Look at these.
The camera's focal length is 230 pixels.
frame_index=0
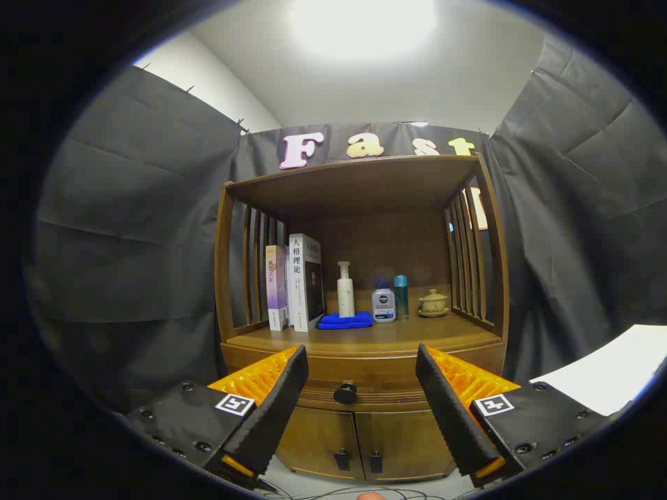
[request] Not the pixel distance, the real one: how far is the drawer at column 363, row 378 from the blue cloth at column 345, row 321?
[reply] around 0.224m
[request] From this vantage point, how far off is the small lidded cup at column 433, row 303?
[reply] around 0.560m
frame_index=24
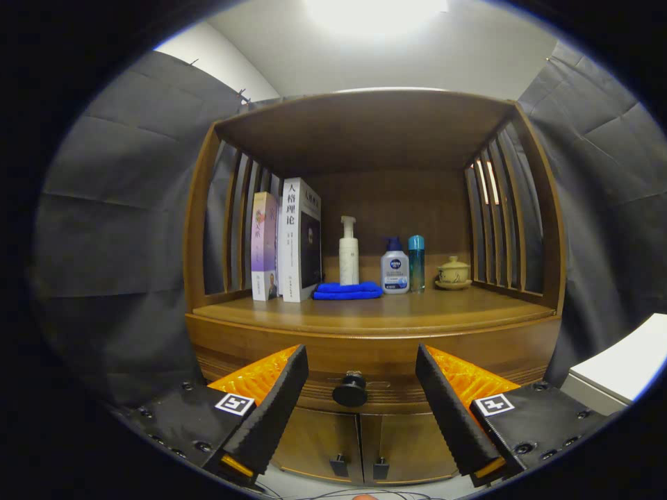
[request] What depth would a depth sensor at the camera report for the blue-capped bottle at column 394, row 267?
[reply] around 0.475m
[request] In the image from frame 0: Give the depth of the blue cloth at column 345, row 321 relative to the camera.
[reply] around 0.541m
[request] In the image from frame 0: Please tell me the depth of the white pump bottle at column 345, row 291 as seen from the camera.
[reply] around 0.613m
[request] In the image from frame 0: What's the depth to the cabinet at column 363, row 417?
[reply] around 0.300m
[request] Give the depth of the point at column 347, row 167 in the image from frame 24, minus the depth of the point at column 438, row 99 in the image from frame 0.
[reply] -1.462m
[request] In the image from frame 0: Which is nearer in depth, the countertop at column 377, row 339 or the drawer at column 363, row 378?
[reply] the drawer
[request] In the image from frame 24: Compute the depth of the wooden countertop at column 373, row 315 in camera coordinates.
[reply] around 0.305m
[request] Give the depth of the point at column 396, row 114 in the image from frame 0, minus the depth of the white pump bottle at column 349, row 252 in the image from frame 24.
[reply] 1.759m
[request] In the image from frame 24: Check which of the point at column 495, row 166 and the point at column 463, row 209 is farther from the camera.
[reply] the point at column 463, row 209
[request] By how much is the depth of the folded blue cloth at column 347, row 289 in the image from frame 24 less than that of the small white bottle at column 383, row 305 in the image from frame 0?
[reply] 0.145m
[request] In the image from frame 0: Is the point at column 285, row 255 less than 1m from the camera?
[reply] yes
